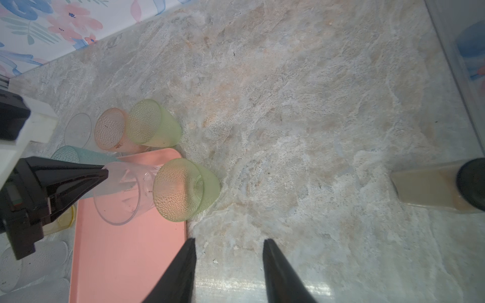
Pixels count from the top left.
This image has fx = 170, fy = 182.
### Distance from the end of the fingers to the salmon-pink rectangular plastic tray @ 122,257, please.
355 millimeters.

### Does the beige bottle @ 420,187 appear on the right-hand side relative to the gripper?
Yep.

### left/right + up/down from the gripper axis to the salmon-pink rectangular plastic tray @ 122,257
210 millimeters to the left, then 241 millimeters down.

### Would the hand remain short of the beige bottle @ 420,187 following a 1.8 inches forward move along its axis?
Yep.

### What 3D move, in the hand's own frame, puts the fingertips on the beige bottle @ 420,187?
215 millimeters to the right, then 32 millimeters down, then 89 millimeters forward.

